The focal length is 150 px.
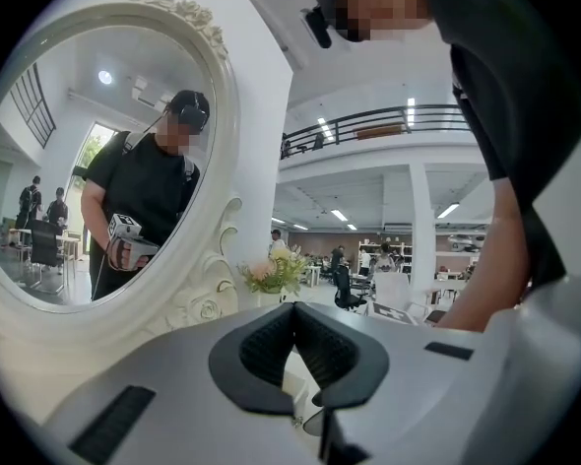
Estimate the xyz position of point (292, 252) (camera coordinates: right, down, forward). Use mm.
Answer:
(6, 52, 378)

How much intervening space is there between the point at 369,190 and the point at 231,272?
10.410 ft

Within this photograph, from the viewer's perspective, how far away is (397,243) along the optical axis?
157.89 inches

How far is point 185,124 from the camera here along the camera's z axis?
0.22 metres

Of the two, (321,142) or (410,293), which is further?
(321,142)

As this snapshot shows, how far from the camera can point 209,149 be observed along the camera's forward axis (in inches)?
10.11

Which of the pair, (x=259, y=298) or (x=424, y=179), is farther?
(x=424, y=179)

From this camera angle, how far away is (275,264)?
35.2 centimetres

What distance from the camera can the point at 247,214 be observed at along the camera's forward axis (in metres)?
0.36

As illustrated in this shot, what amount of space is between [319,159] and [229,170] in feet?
7.89

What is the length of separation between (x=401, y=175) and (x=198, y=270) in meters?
2.68

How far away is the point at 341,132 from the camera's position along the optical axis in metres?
2.43

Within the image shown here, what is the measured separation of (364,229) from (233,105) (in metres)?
4.92

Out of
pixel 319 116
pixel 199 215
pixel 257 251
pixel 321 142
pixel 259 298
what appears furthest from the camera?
pixel 319 116

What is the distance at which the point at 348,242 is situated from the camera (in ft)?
15.15

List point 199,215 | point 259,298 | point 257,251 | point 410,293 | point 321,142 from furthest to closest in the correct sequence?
point 321,142, point 410,293, point 257,251, point 259,298, point 199,215

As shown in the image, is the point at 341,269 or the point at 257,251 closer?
the point at 257,251

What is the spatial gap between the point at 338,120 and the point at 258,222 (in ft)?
10.05

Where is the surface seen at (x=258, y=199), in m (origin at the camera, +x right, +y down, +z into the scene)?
(-0.089, -0.092, 0.405)

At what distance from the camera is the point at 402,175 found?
1.90 m

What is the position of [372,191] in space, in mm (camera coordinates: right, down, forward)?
(1697, -857, 2781)

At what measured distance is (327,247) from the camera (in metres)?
4.80

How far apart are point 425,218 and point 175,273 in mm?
2156
